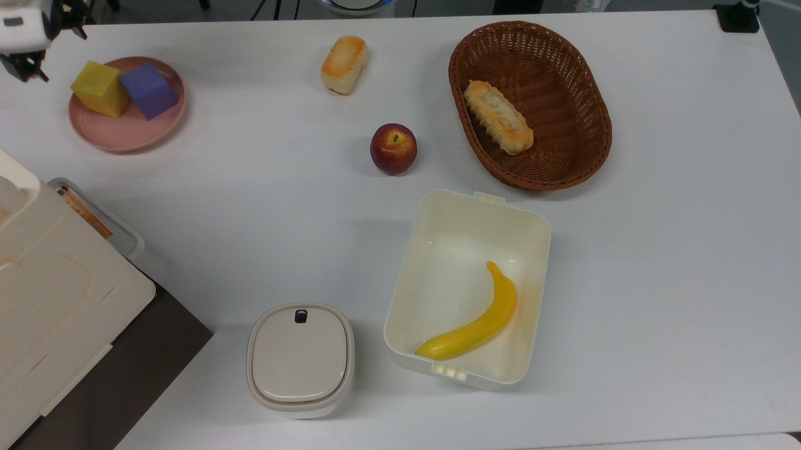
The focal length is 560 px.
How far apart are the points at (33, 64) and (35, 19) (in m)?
0.154
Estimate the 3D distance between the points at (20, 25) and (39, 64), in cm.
15.4
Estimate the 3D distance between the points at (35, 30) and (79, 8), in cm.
16.8
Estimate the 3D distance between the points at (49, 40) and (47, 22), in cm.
2.5
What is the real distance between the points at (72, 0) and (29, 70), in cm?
12.3
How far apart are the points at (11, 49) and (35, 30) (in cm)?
3.9
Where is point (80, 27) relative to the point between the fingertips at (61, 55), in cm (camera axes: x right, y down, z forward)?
4.1, -3.9, -1.7
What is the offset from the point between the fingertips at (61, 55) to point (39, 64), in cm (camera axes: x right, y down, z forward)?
0.3, 3.1, -5.8
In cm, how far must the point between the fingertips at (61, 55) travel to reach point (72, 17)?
6.9
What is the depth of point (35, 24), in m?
0.706
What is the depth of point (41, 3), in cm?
71.0
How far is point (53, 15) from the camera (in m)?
0.768
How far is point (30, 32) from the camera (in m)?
0.706
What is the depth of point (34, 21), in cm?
70.6
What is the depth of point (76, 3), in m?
0.837
